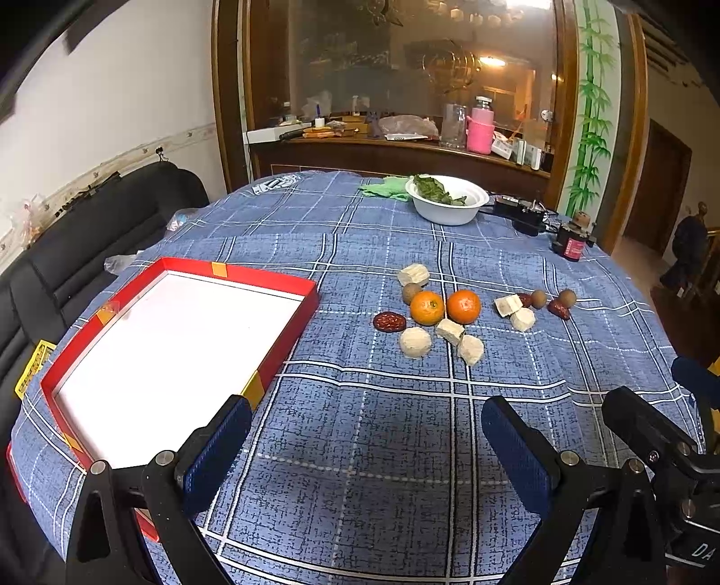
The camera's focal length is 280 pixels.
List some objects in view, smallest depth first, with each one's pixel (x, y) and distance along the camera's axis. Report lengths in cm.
white cube snack: [470, 348], 22.5 cm
white cube snack: [415, 342], 22.6 cm
white cube snack: [447, 329], 23.7 cm
red dried date: [387, 321], 25.1 cm
white cube snack: [524, 319], 25.6 cm
white cube snack: [506, 306], 26.3 cm
red dried date: [555, 307], 27.6 cm
beige round ball: [538, 297], 27.8 cm
beige round ball: [410, 290], 27.8 cm
beige round ball: [567, 298], 27.9 cm
white cube snack: [418, 274], 29.2 cm
white plastic bowl: [440, 213], 41.9 cm
green leafy vegetable: [428, 188], 45.1 cm
green cloth: [393, 187], 55.6 cm
pink bottle: [481, 128], 61.2 cm
clear glass pitcher: [454, 127], 67.0 cm

